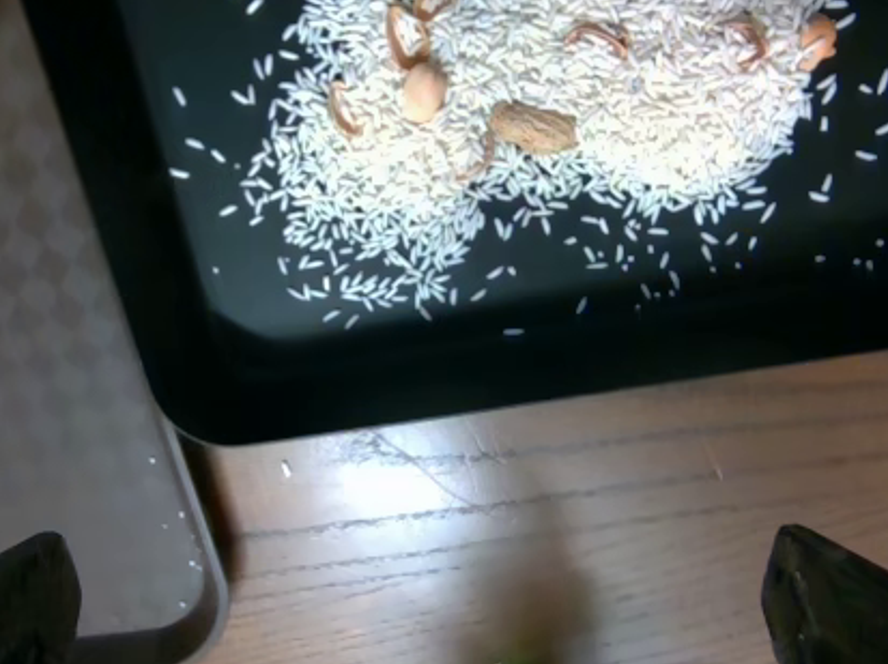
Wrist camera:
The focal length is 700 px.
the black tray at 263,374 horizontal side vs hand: left
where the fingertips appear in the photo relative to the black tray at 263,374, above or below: below
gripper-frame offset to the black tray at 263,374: 0.055 m left, then 0.052 m down, then 0.162 m forward
